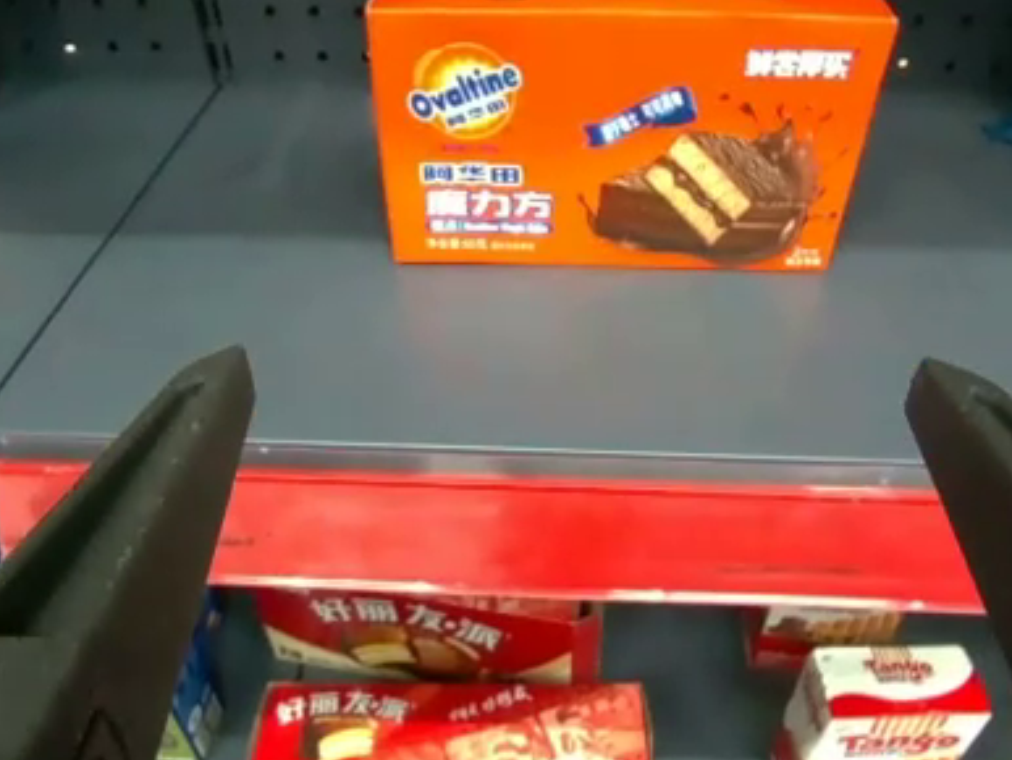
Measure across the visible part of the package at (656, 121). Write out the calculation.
Actual span ≈ 18.1 cm
Opposite edges: (379, 117), (869, 125)
Span in the image = √((869 - 379)² + (125 - 117)²) = 490 px
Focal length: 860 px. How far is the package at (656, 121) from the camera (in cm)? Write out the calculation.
Depth = focal length × actual span / span in the image = 860 × 18.1 / 490 = 31.8 cm
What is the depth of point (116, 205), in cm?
38.5
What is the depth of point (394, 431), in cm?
28.2
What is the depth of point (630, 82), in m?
0.31
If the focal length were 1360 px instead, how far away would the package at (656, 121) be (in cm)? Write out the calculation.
Depth = focal length × actual span / span in the image = 1360 × 18.1 / 490 = 50.2 cm
